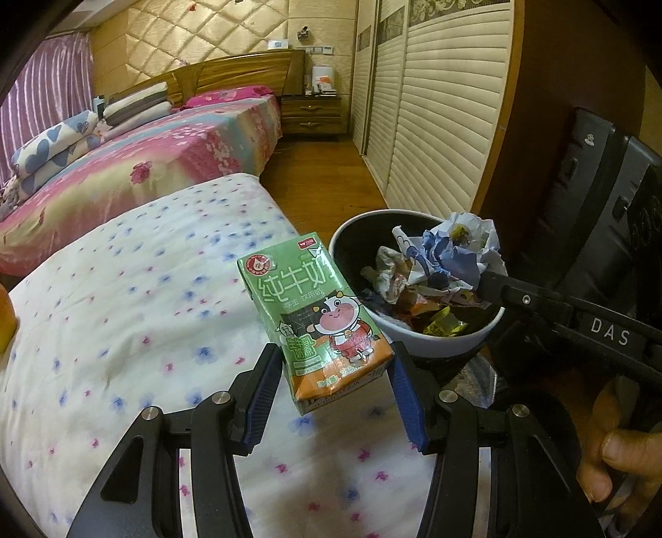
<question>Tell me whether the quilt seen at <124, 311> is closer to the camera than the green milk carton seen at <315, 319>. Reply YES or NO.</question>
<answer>NO</answer>
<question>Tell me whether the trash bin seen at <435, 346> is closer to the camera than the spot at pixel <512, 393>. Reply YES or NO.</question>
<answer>YES</answer>
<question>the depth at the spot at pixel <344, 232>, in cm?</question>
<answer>28.9 centimeters or so.</answer>
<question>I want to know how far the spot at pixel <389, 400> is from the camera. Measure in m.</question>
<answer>Roughly 0.142 meters.</answer>
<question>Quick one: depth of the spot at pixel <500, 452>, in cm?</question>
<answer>It's 5.4 centimeters away.</answer>
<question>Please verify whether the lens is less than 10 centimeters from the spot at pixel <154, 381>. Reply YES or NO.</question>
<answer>NO</answer>
